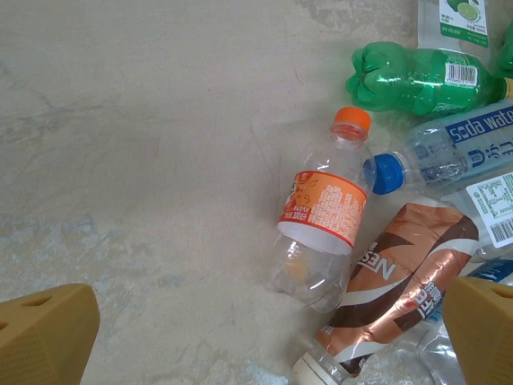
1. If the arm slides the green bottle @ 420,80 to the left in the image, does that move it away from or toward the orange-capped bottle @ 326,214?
toward
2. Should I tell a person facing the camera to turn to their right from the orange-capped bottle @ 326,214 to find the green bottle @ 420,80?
no
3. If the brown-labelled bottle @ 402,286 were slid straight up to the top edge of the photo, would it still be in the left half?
no
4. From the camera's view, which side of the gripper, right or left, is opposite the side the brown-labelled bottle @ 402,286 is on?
left
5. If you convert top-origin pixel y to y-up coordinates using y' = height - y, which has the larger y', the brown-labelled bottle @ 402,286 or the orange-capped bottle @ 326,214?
the orange-capped bottle
